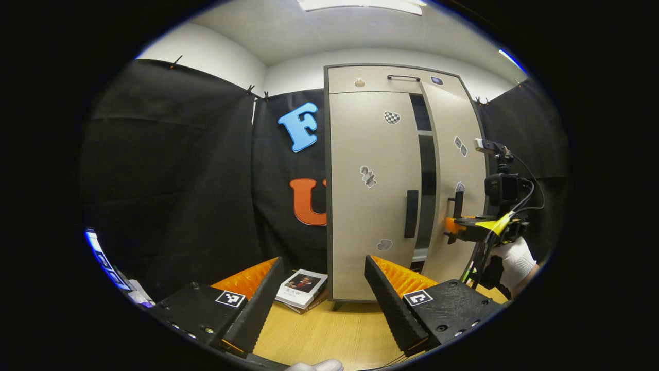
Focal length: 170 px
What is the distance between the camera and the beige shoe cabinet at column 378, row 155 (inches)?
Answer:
15.1 in
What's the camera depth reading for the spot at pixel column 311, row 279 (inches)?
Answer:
23.7 in
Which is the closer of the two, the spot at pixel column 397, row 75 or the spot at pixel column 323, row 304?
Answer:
The spot at pixel column 397, row 75
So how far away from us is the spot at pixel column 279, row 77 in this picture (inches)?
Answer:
45.7 in
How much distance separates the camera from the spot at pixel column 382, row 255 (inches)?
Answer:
15.4 in
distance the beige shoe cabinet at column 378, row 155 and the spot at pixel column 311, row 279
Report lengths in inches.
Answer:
23.7 in
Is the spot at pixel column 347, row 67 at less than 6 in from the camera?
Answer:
No
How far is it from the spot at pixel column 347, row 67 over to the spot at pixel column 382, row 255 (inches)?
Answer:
25.4 in
